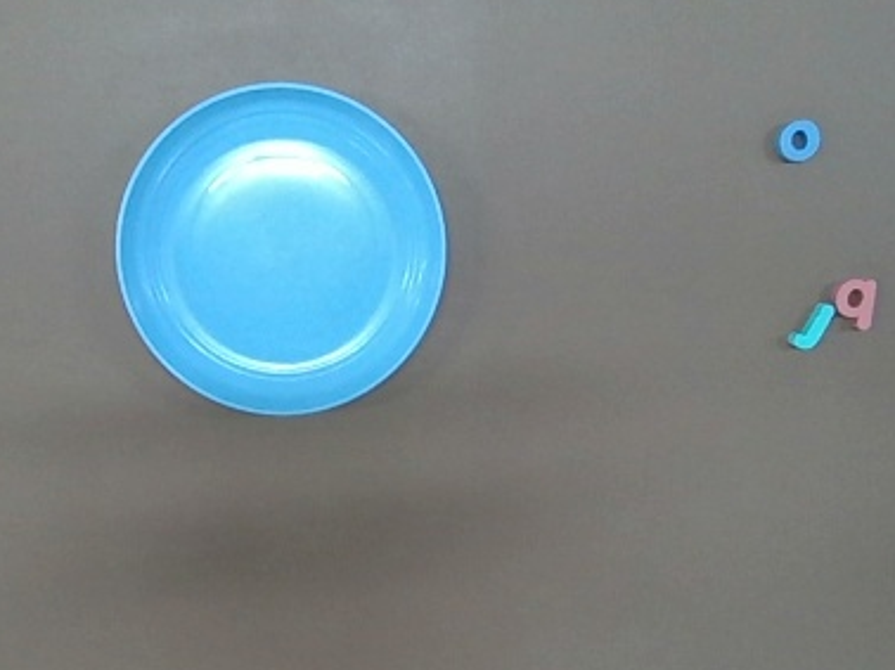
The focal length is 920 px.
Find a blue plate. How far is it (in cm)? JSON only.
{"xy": [278, 218], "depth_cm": 56.2}
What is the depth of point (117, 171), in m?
0.56
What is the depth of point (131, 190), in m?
0.54
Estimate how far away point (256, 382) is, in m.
0.57
